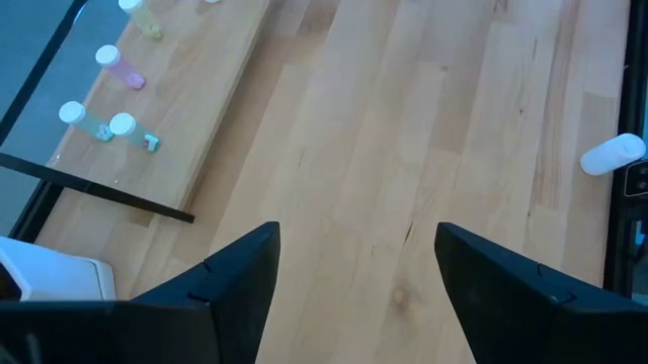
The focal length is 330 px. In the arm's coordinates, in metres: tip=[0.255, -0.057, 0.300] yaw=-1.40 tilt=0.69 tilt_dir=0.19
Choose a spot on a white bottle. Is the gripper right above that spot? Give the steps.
White bottle: at (622, 150)
Where the gripper would land: (341, 285)
Error right in the image: about 0.320 m
Error up in the image: about 0.141 m
Image right, in the arm's axes = (cos(yaw), sin(yaw)) = (cos(-1.40), sin(-1.40)) = (0.170, -0.985)
Image up, in the arm's axes = (-sin(yaw), cos(yaw)) = (0.985, 0.170)
Move = error right * image right + error up * image up = 0.320 * (0.170, -0.985) + 0.141 * (0.985, 0.170) = (0.193, -0.291) m
Target = tip + move = (0.255, -0.057) + (0.193, -0.291) = (0.448, -0.348) m
Distance to move = sqrt(0.193^2 + (-0.291)^2) = 0.349 m
Lined up (within 0.02 m)? 0.349 >= 0.02, so no
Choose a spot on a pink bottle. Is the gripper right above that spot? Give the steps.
Pink bottle: at (108, 57)
Where the gripper would land: (341, 285)
Error right in the image: about -0.280 m
Error up in the image: about 0.261 m
Image right, in the arm's axes = (cos(yaw), sin(yaw)) = (cos(-1.40), sin(-1.40)) = (0.170, -0.985)
Image up, in the arm's axes = (-sin(yaw), cos(yaw)) = (0.985, 0.170)
Move = error right * image right + error up * image up = -0.280 * (0.170, -0.985) + 0.261 * (0.985, 0.170) = (0.209, 0.320) m
Target = tip + move = (0.255, -0.057) + (0.209, 0.320) = (0.464, 0.263) m
Distance to move = sqrt(0.209^2 + 0.320^2) = 0.382 m
Lined up (within 0.02 m)? 0.382 >= 0.02, so no
